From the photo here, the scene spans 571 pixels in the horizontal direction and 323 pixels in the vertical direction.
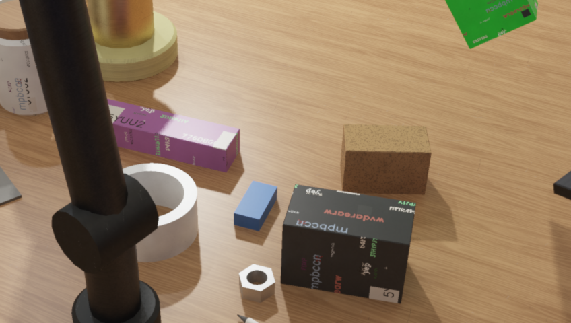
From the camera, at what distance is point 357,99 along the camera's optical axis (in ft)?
3.879

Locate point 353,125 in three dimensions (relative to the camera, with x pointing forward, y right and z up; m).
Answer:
(1.035, 0.076, 0.040)

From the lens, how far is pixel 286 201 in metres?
1.021

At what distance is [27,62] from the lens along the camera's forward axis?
42.50 inches

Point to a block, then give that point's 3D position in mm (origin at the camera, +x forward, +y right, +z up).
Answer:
[255, 206], at (987, -32, -48)

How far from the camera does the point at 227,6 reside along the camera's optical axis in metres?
1.362

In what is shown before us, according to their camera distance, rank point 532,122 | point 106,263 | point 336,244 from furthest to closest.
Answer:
1. point 532,122
2. point 336,244
3. point 106,263

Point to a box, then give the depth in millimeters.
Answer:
(384, 159), 1005 millimeters

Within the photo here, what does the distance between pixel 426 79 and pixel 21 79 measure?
0.514 m

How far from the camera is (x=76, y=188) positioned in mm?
740

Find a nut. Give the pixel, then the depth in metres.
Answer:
(256,276), 0.918 metres

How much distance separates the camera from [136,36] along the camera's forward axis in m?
1.192

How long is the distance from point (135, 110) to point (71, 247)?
343 millimetres

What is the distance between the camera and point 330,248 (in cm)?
87.9

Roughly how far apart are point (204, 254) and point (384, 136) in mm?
238

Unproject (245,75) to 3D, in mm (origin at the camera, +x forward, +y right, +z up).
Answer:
(1219, -53, 114)

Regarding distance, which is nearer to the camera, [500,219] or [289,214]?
[289,214]

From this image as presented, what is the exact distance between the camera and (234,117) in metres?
1.143

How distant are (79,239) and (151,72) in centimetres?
47.7

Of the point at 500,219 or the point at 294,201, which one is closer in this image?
the point at 294,201
